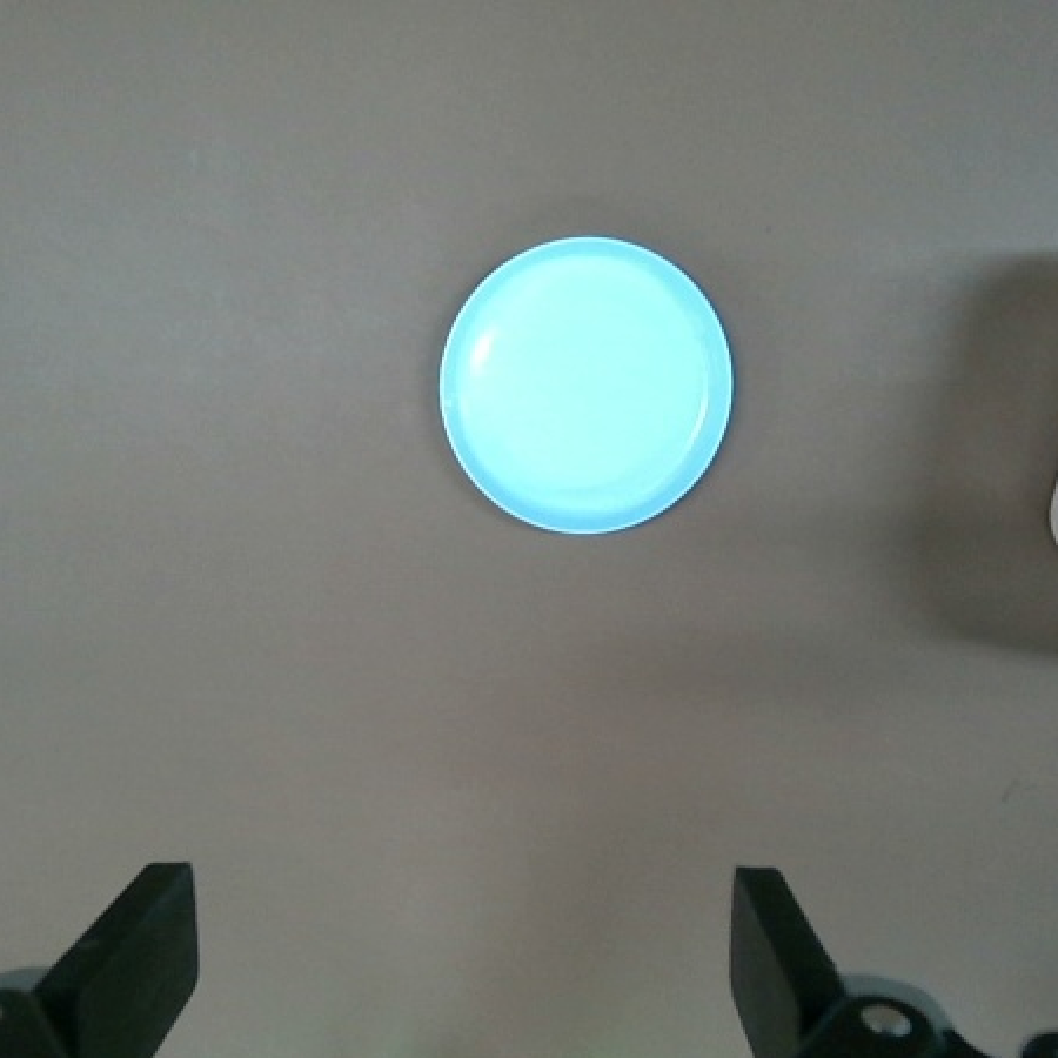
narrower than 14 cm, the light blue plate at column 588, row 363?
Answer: no
